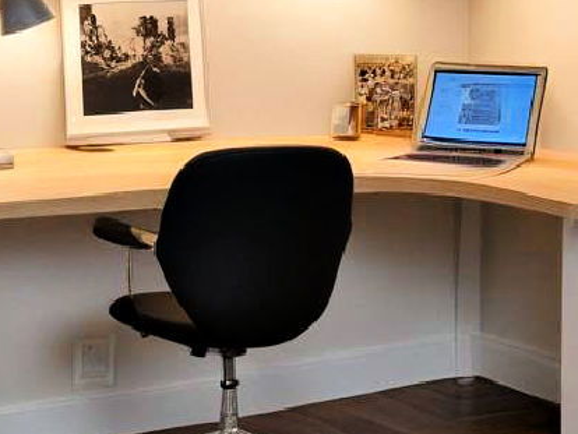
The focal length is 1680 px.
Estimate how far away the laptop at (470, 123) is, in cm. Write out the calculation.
Edge pixels: (392, 159), (531, 159)
Actual size ~ 36.7 cm
Size in pixels = 531 - 392 = 139 px
Distance = focal length * actual size / size in pixels = 1680 * 36.7 / 139 = 443.6 cm
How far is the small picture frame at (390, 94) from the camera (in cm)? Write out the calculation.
Edge pixels: (386, 54), (386, 134)
Actual size ~ 22.2 cm
Size in pixels = 134 - 54 = 80 px
Distance = focal length * actual size / size in pixels = 1680 * 22.2 / 80 = 466.2 cm
